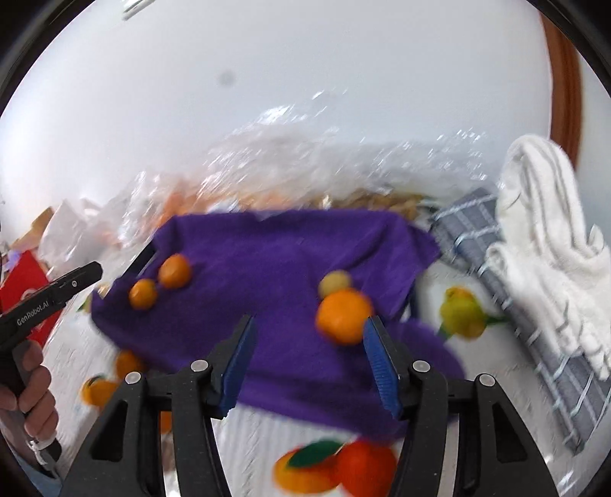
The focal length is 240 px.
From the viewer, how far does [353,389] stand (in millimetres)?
146

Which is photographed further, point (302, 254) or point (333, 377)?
point (302, 254)

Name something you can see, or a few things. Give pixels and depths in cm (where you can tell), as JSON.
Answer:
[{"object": "larger orange", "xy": [344, 316], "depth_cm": 16.1}, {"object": "small yellow fruit", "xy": [335, 282], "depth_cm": 20.0}, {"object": "white towel", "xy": [550, 245]}, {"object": "grey checked cloth", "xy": [471, 228], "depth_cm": 21.5}]

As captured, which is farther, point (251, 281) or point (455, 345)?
point (251, 281)

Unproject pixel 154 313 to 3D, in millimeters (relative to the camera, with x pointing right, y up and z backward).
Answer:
(-177, -60, -220)

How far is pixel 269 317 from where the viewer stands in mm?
206

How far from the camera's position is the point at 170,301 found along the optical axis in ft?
0.755

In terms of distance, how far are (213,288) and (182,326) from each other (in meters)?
0.056

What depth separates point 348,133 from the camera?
0.307 m

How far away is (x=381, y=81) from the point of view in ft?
0.855

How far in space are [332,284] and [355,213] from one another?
10.1 cm

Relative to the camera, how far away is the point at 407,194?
30.0 cm

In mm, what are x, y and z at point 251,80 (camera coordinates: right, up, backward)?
(-89, 275, -275)

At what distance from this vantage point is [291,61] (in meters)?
0.253

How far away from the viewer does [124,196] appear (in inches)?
12.37

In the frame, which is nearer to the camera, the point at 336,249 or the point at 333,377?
the point at 333,377

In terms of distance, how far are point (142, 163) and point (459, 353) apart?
595 millimetres

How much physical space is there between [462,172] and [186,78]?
1.409 feet
